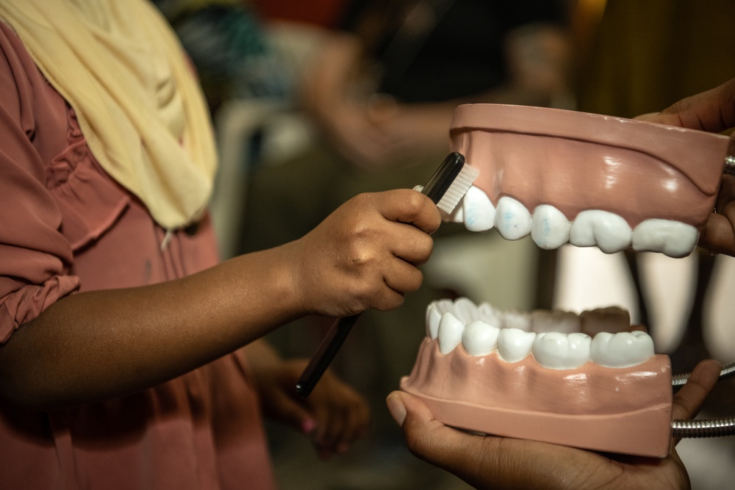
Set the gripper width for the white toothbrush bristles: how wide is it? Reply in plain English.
Maybe 1.0 centimetres.
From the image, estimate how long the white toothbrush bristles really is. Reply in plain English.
Maybe 3.3 centimetres.
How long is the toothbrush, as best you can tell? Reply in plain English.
It measures roughly 18.2 centimetres.
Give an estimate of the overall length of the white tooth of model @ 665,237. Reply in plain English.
Maybe 3.9 centimetres.
